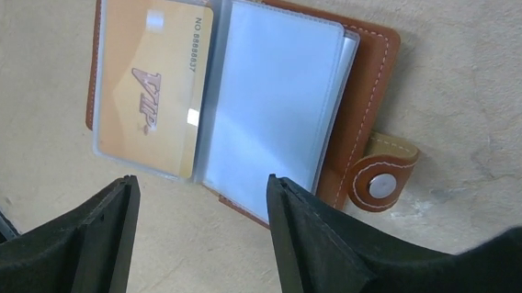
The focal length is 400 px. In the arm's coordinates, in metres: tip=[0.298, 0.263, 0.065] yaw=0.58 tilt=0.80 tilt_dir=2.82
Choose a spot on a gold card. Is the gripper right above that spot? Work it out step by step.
Gold card: at (156, 31)
Where the gripper would land: (251, 139)
Error right in the image ≈ -0.045 m
Error up in the image ≈ 0.048 m
Image right, in the arm's axes = (cos(yaw), sin(yaw)) = (cos(0.58), sin(0.58)) = (0.836, 0.548)
Image up, in the arm's axes = (-sin(yaw), cos(yaw)) = (-0.548, 0.836)
Move = error right × image right + error up × image up = -0.045 × (0.836, 0.548) + 0.048 × (-0.548, 0.836) = (-0.064, 0.015) m
Target = tip + move = (0.298, 0.263) + (-0.064, 0.015) = (0.234, 0.278) m
Length of the move = √((-0.064)² + 0.015²) = 0.066 m
Lined up (within 0.02 m)? 0.066 ≥ 0.02, so no
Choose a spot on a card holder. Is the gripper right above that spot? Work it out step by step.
Card holder: at (365, 155)
Where the gripper would land: (251, 139)
Error right in the image ≈ 0.048 m
Error up in the image ≈ 0.001 m
Image right, in the arm's axes = (cos(yaw), sin(yaw)) = (cos(0.58), sin(0.58)) = (0.836, 0.548)
Image up, in the arm's axes = (-sin(yaw), cos(yaw)) = (-0.548, 0.836)
Move = error right × image right + error up × image up = 0.048 × (0.836, 0.548) + 0.001 × (-0.548, 0.836) = (0.040, 0.027) m
Target = tip + move = (0.298, 0.263) + (0.040, 0.027) = (0.338, 0.290) m
Length of the move = √(0.040² + 0.027²) = 0.048 m
Lined up (within 0.02 m)? 0.048 ≥ 0.02, so no
